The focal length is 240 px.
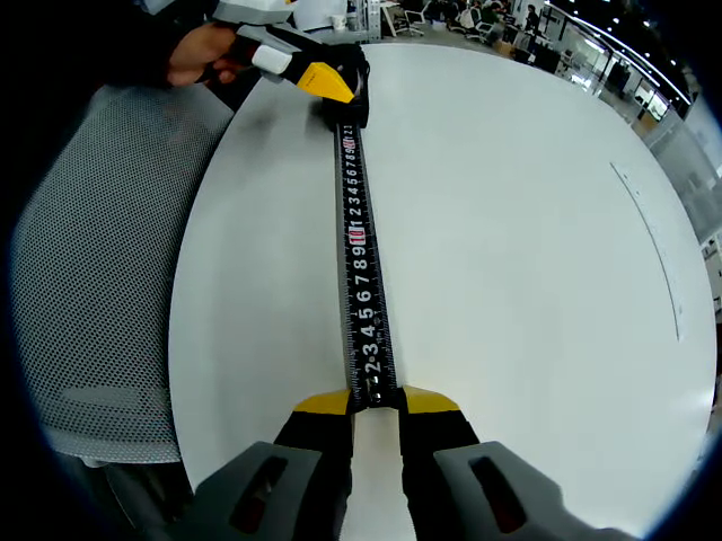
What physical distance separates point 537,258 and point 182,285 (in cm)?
28.8

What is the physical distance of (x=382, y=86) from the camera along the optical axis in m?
0.250

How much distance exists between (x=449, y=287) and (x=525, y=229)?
87 millimetres

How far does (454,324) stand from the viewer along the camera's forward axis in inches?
5.43

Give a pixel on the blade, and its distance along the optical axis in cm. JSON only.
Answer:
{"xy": [359, 259], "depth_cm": 14.1}

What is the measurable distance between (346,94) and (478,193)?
5.51 inches

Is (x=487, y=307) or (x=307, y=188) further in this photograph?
(x=307, y=188)

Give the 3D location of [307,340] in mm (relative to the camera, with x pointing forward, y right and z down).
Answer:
(139, -38, 39)

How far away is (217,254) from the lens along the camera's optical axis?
0.165 metres

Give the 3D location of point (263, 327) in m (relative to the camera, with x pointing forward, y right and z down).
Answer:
(0.143, -0.069, 0.033)

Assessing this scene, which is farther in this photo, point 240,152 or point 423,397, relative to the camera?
point 240,152

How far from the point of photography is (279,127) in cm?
22.3

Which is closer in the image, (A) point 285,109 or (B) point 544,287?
(B) point 544,287

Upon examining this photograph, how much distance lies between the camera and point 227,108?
0.248 metres

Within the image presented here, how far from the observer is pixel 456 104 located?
9.01 inches

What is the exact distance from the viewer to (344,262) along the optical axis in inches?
5.57

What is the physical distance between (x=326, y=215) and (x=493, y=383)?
162mm

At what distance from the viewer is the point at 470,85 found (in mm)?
258
